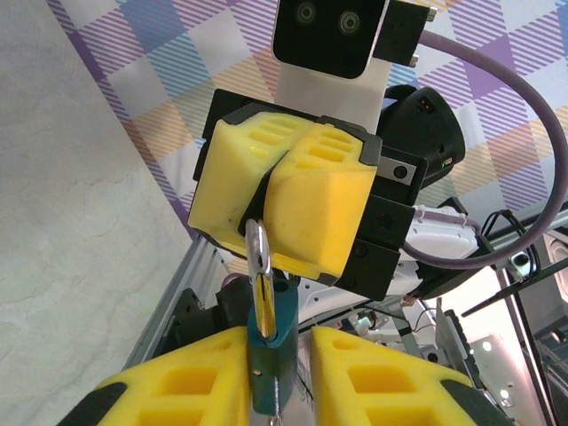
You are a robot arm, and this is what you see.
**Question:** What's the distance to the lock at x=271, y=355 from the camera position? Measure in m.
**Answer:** approx. 0.076 m

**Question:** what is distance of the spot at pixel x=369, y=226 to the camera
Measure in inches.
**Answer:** approx. 6.0 in

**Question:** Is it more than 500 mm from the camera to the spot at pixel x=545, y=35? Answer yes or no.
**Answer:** yes

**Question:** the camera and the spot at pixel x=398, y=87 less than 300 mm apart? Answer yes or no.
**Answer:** yes

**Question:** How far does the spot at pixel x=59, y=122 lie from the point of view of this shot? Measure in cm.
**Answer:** approx. 42.7 cm

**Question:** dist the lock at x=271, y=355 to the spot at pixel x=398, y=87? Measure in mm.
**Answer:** approx. 204 mm

